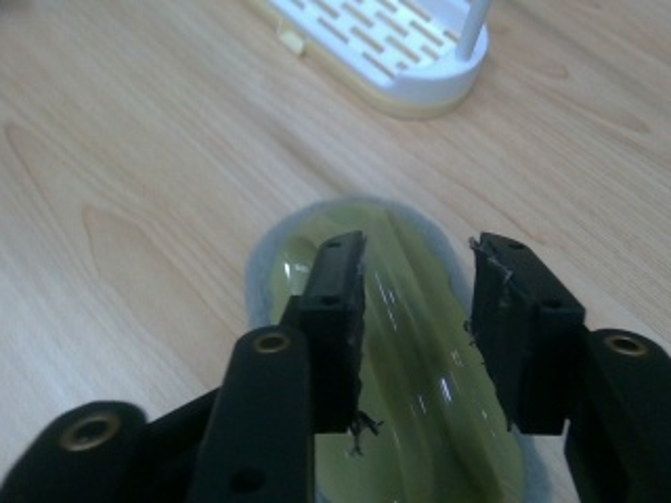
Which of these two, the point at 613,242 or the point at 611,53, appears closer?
the point at 613,242

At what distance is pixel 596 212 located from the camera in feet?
0.658

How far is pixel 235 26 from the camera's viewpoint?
0.793 ft

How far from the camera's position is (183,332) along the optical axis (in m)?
0.175

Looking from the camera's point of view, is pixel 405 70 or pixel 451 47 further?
pixel 451 47

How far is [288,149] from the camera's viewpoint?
0.210 metres

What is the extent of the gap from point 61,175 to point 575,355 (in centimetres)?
20.9

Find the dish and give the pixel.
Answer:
[393,315]

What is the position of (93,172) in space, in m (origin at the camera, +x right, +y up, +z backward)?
(-0.103, 0.034, -0.203)

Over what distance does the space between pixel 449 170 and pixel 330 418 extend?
15.4 cm

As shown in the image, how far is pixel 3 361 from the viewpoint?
6.70 inches

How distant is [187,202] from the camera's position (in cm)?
19.8

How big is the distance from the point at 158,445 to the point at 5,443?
0.133m

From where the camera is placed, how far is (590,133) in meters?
0.219

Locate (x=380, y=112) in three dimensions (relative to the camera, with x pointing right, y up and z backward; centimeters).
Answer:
(2.2, 6.8, -22.0)

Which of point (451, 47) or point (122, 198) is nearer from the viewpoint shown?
point (122, 198)

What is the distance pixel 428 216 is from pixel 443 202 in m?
0.011

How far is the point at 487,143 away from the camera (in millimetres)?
215
